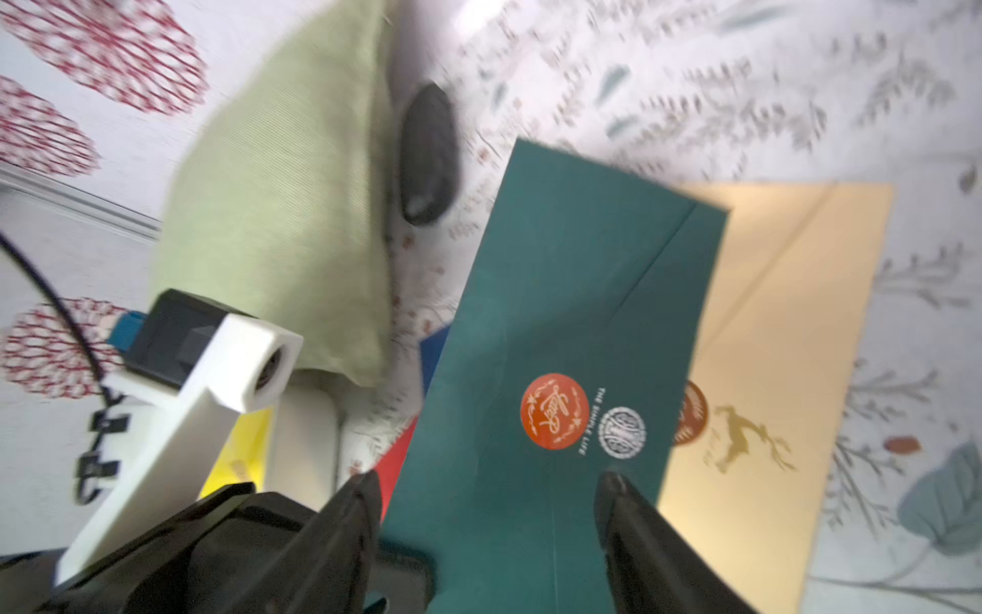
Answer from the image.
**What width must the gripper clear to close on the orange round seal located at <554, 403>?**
around 2.8 cm

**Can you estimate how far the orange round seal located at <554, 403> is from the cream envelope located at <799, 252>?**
around 12.7 cm

